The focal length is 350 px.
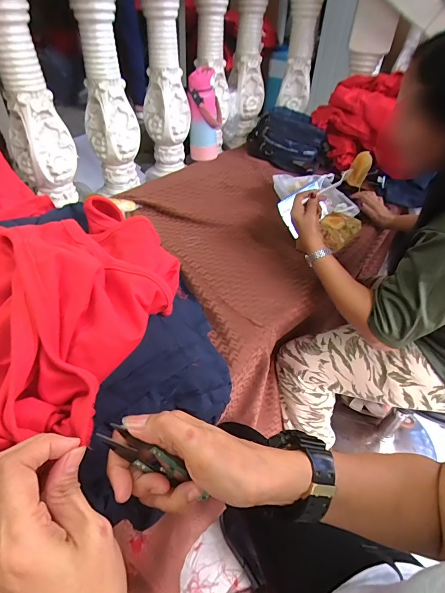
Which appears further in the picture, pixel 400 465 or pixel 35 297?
pixel 400 465

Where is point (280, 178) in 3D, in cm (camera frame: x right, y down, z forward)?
(17.6, -35.7, 104.8)

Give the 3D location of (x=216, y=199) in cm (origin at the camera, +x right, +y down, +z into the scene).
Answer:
(-1.8, -29.0, 103.6)

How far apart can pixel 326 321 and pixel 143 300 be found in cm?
77.5

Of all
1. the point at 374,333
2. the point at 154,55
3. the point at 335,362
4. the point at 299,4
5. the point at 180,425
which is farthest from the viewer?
the point at 299,4

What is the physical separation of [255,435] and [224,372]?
0.943ft

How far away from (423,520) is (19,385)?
35.7 cm

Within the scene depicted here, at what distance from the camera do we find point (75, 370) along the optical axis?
261mm

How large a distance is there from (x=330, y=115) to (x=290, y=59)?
30.6 centimetres

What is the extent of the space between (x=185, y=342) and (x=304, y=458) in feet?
0.654

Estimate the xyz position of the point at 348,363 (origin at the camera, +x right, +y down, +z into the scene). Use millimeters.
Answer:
(284, 152, 779)

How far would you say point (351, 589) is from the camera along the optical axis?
411 millimetres

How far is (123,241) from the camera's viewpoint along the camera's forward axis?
0.384 meters

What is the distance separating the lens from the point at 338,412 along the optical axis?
120.1 centimetres

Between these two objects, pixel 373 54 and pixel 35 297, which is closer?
pixel 35 297

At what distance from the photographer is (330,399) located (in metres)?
0.879

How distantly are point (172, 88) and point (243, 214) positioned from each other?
16.96 inches

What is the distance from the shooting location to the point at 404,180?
1.086 meters

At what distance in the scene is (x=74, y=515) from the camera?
0.215m

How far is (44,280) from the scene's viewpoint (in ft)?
0.928

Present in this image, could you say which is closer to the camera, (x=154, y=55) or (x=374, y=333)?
(x=374, y=333)

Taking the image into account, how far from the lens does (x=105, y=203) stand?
1.433 ft

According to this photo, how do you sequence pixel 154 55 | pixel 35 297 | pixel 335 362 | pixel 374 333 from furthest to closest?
1. pixel 154 55
2. pixel 335 362
3. pixel 374 333
4. pixel 35 297
